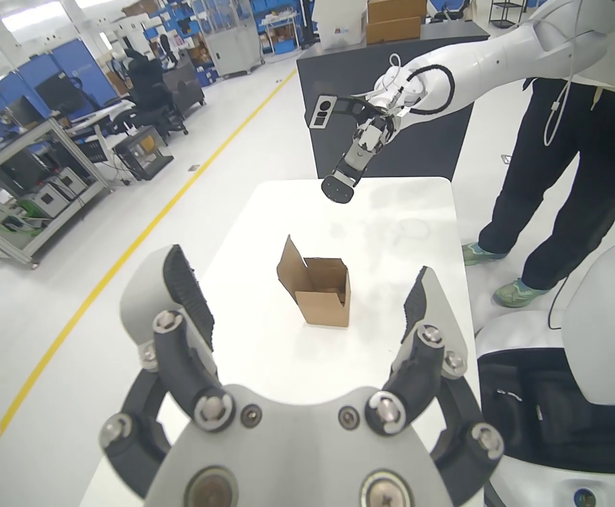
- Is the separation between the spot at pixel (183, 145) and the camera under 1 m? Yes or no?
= No.
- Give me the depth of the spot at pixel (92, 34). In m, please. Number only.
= 4.76
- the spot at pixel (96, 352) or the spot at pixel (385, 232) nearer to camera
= spot at pixel (385, 232)
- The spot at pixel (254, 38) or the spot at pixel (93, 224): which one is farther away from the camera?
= spot at pixel (254, 38)
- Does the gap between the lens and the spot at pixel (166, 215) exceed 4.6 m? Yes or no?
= No.
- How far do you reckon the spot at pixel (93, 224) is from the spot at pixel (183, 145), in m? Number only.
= 1.52
